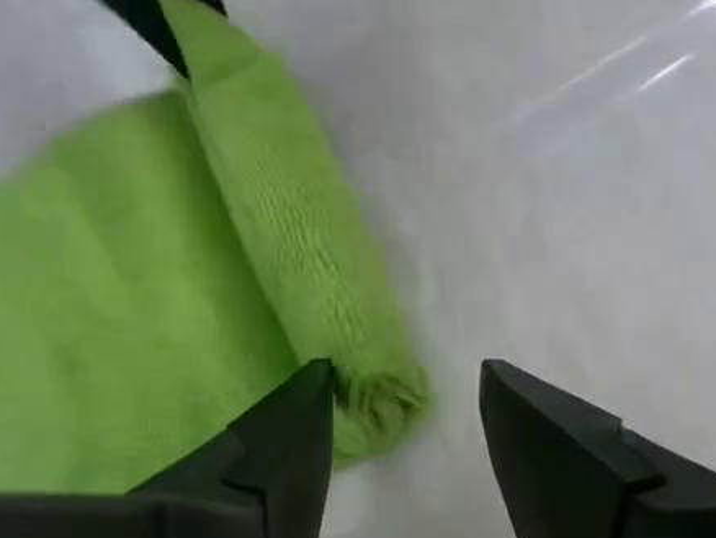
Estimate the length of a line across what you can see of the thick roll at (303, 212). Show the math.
Real size ~ 3.3 cm
Endpoints: (241, 239), (351, 193)
Apparent size = sqrt((351 - 241)**2 + (239 - 193)**2) = 119 px
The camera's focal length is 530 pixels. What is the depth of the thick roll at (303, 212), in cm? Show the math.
Depth = focal length * real size / apparent size = 530 * 3.3 / 119 = 14.7 cm
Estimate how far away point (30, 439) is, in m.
0.158
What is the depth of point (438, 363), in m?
0.141
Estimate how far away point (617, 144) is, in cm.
15.9
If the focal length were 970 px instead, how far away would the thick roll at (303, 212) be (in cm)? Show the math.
Depth = focal length * real size / apparent size = 970 * 3.3 / 119 = 26.9 cm
